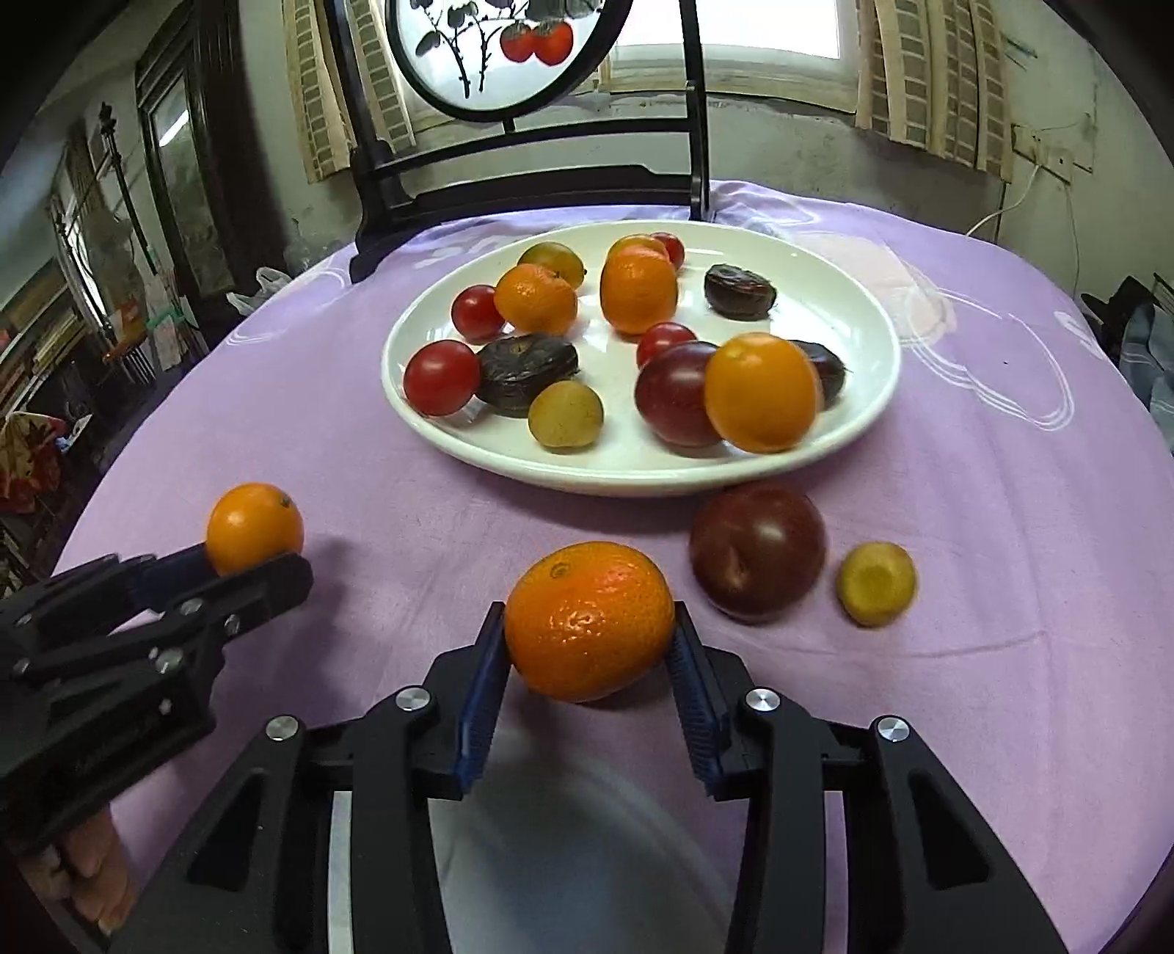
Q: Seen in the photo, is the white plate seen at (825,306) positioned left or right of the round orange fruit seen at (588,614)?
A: Right.
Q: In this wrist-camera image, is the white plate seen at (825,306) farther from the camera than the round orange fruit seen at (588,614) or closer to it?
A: Farther.
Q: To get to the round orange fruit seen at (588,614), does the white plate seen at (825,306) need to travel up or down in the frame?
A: Down.
